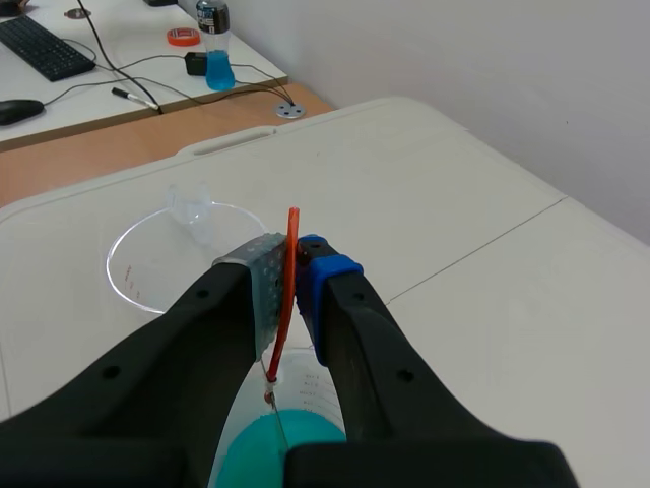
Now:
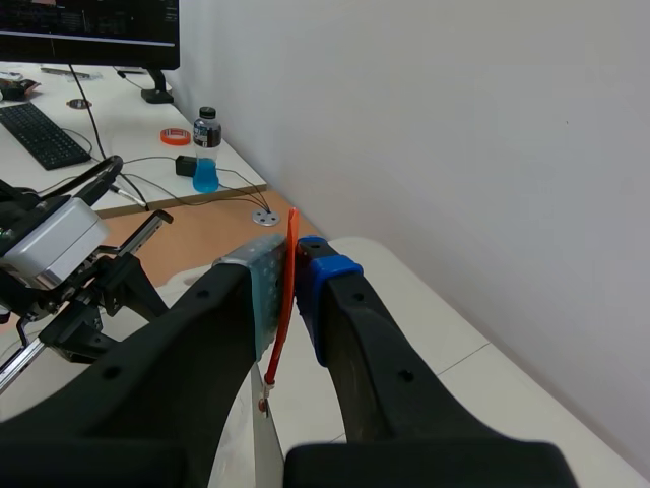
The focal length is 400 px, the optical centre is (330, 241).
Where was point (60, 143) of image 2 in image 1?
[61, 53]
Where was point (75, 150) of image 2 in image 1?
[78, 59]
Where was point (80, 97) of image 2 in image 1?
[78, 6]
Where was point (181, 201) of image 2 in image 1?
[196, 101]
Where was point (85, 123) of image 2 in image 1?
[86, 32]
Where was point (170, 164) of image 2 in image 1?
[180, 64]
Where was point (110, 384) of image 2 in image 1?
on the gripper
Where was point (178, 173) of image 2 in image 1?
[189, 73]
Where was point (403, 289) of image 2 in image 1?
[454, 146]
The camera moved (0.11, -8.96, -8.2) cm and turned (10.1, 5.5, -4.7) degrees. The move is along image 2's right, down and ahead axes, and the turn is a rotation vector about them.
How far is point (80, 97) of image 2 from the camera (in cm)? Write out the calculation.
In image 1: (78, 6)
Lens distortion: small
With the camera's turn undone = (78, 6) rotated by (-10.1, -5.5, 4.7) degrees = (64, 61)
Parallax in y = 61 - 97 = -36 px
Pixels from centre = 61 - 241 = -180 px
Depth = (focal length * move down - pixels from centre * move ahead) / parallax = (400 * (-8.96) - (-180) * (-8.2)) / (-36) = (-3584 - 1476) / (-36) = -5060 / (-36) = 140.6 cm
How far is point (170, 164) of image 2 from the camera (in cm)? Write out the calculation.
In image 1: (180, 64)
Lens distortion: small
With the camera's turn undone = (180, 64) rotated by (-10.1, -5.5, 4.7) degrees = (158, 125)
Parallax in y = 125 - 164 = -39 px
Pixels from centre = 125 - 241 = -116 px
Depth = (focal length * move down - pixels from centre * move ahead) / parallax = (400 * (-8.96) - (-116) * (-8.2)) / (-39) = (-3584 - 951.2) / (-39) = -4535.2 / (-39) = 116.3 cm
